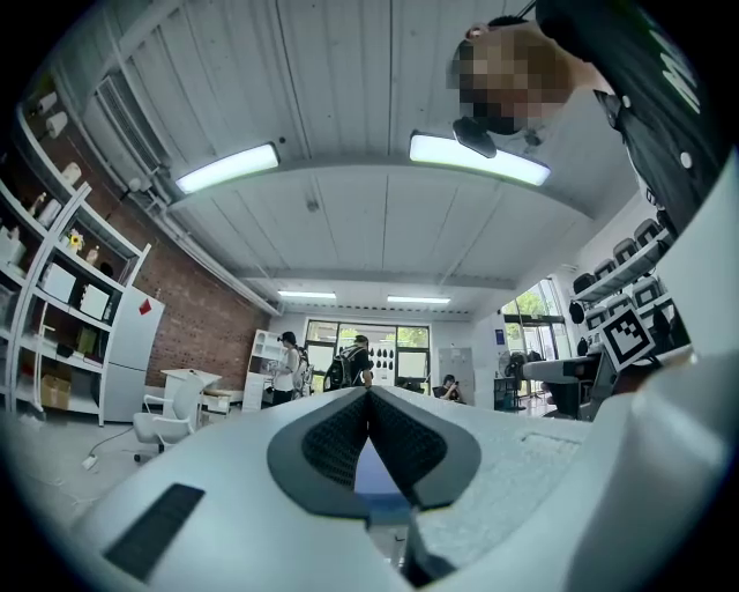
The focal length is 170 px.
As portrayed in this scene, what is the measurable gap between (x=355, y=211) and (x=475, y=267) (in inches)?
91.08

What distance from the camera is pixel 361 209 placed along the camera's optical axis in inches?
80.00

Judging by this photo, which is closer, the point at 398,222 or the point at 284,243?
the point at 398,222

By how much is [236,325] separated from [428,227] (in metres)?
4.58

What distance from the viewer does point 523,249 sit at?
221.5 centimetres

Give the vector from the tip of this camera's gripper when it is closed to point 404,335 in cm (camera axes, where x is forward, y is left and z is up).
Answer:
(497.3, -109.5, -112.3)

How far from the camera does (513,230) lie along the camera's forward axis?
1.96 m

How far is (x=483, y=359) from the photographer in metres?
4.44

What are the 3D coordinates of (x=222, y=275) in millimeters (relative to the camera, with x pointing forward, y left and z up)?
(2883, 2906, 417)

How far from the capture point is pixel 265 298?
197.31 inches

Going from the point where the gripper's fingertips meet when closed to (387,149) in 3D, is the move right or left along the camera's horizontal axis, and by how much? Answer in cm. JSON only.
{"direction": "right", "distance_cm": 17.6}

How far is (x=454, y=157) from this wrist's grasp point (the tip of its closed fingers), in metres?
1.58

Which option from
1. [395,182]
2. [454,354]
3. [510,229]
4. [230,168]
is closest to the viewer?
[230,168]

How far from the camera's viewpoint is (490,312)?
4.08 meters

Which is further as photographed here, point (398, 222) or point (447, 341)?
point (447, 341)

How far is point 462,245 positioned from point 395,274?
4.219 ft

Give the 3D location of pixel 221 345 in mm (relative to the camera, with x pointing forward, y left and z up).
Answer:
(3116, 3241, -1074)

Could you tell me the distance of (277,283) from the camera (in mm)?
4076

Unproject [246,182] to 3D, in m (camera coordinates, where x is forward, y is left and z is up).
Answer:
(1.413, 1.269, 1.200)

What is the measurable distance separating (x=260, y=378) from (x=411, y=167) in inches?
191.17

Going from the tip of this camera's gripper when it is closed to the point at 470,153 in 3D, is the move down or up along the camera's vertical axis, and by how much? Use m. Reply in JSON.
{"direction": "up", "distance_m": 1.125}

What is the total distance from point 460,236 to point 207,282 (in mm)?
4593

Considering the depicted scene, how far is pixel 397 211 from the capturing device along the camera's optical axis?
2.00 metres

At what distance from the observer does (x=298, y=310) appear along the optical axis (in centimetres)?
526.0

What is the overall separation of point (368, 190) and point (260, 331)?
4.32 meters

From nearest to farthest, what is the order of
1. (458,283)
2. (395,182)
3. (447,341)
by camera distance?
(395,182), (458,283), (447,341)

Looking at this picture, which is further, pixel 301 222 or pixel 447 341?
pixel 447 341
